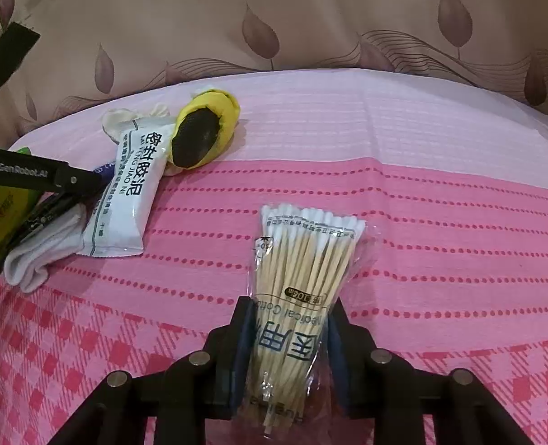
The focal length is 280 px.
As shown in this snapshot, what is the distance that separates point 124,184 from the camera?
170 mm

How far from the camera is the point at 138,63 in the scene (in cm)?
34.2

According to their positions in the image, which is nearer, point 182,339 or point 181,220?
point 182,339

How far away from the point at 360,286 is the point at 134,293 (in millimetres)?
120

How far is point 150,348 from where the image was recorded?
117 millimetres

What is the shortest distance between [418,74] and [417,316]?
1.091 ft

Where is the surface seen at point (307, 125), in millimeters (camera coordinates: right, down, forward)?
(28, -84, 229)

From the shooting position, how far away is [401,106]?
240mm

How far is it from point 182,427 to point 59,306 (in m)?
0.151

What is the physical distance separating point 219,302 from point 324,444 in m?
0.082

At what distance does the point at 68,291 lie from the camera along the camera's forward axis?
0.144 metres

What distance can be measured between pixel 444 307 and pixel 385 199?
75 millimetres

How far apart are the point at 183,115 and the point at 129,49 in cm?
29.1

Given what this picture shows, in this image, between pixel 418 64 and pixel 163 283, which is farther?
pixel 418 64

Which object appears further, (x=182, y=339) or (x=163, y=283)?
(x=163, y=283)

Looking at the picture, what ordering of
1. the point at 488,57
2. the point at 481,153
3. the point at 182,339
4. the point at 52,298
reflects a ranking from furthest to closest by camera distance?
the point at 488,57
the point at 481,153
the point at 52,298
the point at 182,339

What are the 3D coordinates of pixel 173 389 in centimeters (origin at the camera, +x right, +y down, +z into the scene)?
(-2.7, 4.3, 6.0)

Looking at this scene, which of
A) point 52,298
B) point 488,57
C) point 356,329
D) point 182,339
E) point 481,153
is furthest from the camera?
point 488,57

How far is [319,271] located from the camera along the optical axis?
4.14 inches

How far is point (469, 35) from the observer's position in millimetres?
234

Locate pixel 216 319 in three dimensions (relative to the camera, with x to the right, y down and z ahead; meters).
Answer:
(-0.027, 0.045, 0.124)

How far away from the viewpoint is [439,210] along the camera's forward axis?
5.86 inches

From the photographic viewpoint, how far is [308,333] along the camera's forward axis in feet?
0.294
